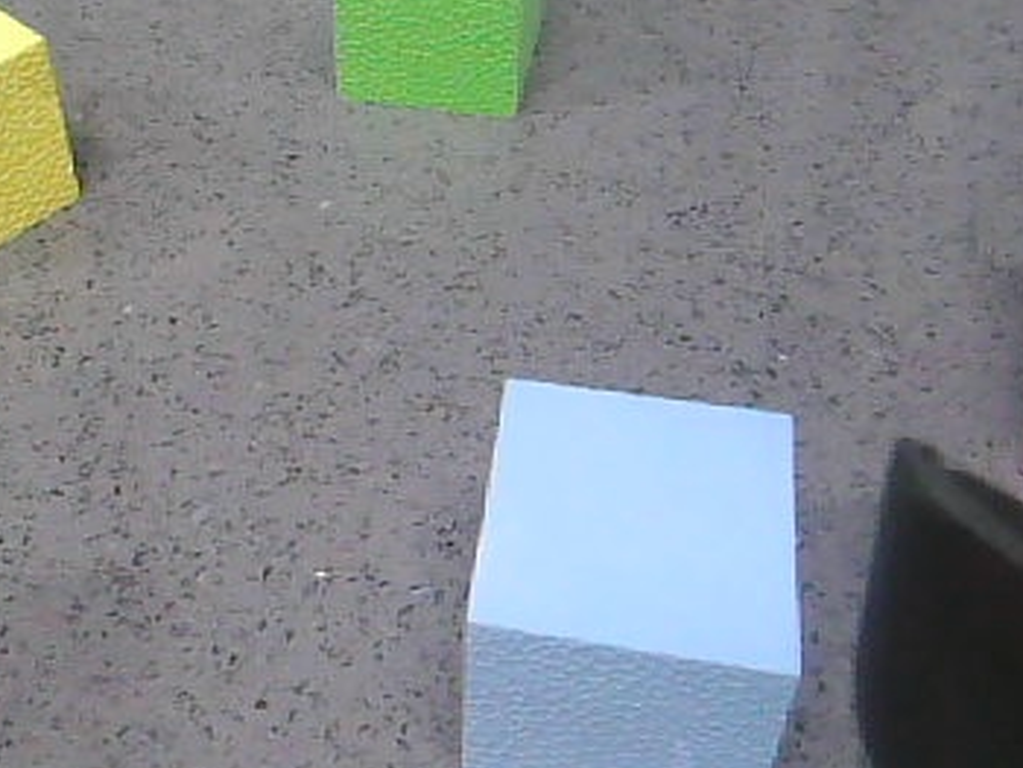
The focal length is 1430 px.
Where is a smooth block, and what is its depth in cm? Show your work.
Pixel: (632, 605)
Edge pixels: (475, 582), (799, 628)
Apparent span = sqrt((799 - 475)^2 + (628 - 582)^2) = 327 px
Physical span: about 5.9 cm
Distance from the camera = focal length * physical span / apparent span = 1430 * 5.9 / 327 = 25.8 cm
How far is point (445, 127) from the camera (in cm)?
46.9
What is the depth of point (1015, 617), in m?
0.085
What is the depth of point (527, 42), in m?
0.471
